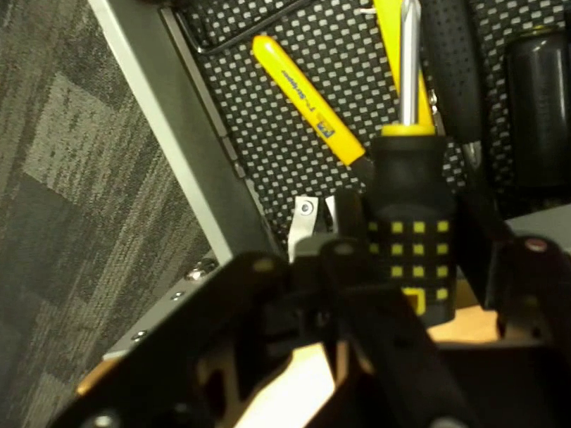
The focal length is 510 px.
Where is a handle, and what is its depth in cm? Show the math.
Pixel: (272, 56)
Edge pixels: (255, 37), (355, 159)
Apparent size = sqrt((355 - 255)**2 + (159 - 37)**2) = 158 px
Actual size ~ 8.2 cm
Distance from the camera = focal length * actual size / apparent size = 510 * 8.2 / 158 = 26.5 cm
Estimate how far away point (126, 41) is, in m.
0.240
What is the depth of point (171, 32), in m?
0.272
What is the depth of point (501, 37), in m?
0.247
